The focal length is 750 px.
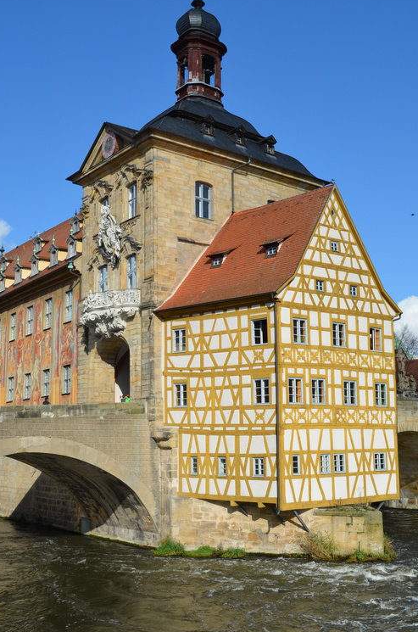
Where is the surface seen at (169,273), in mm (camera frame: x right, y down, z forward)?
(-1381, -1500, 26360)

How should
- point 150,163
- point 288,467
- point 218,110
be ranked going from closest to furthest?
point 288,467 → point 150,163 → point 218,110

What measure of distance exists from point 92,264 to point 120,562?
39.1 feet

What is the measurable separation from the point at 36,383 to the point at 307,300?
17936 millimetres

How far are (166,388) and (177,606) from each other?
8.71 m

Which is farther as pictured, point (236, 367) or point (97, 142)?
point (97, 142)

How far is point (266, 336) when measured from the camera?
74.5 feet

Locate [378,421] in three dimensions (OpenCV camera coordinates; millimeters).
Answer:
(5739, 3560, 25444)

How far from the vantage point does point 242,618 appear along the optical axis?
54.6 feet

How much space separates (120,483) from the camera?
80.3ft

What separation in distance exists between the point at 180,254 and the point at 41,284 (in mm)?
12288

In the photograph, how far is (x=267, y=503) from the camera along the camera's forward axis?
22155mm

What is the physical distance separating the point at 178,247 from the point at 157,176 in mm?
2614

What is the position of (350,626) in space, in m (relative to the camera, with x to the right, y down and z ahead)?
(3.02, 6.62, 15.97)

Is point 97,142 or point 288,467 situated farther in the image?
point 97,142

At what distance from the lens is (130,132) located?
27988 mm

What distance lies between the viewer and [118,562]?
2290 cm

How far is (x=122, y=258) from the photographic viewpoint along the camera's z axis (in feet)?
91.0

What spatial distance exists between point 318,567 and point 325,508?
7.06 feet

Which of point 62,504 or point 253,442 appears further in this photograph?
point 62,504

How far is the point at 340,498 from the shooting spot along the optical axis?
2346 centimetres

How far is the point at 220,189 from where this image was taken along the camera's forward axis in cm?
2832

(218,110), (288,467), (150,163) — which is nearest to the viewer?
(288,467)
